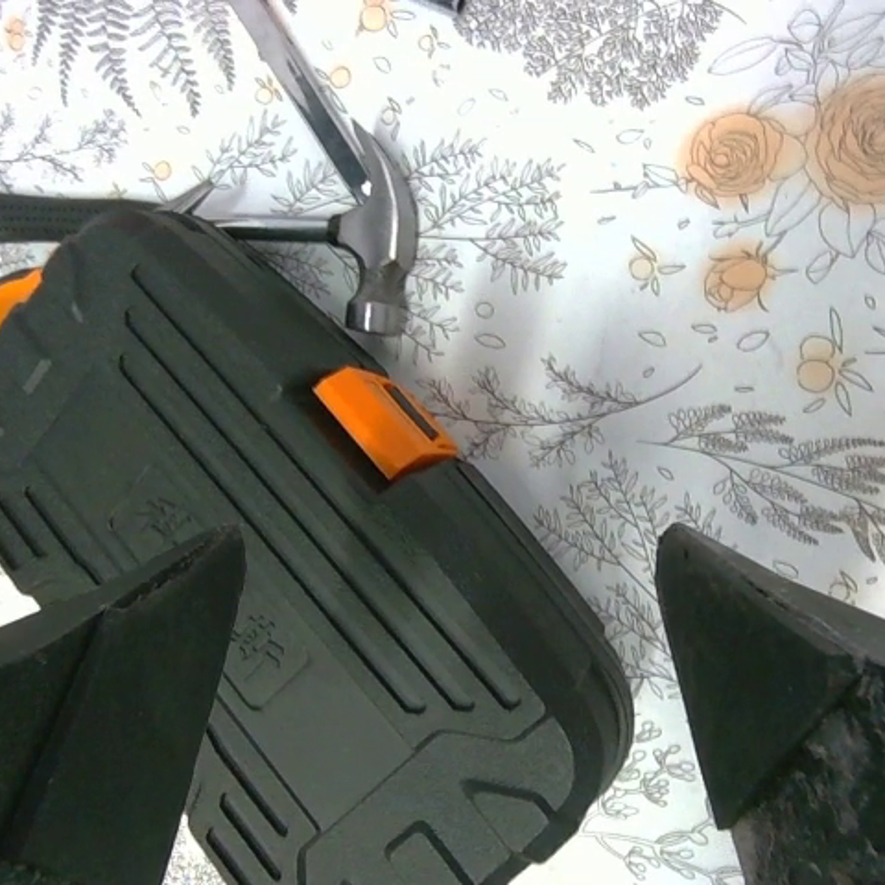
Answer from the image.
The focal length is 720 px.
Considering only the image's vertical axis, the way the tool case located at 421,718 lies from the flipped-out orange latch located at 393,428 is down.
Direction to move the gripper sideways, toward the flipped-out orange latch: left.
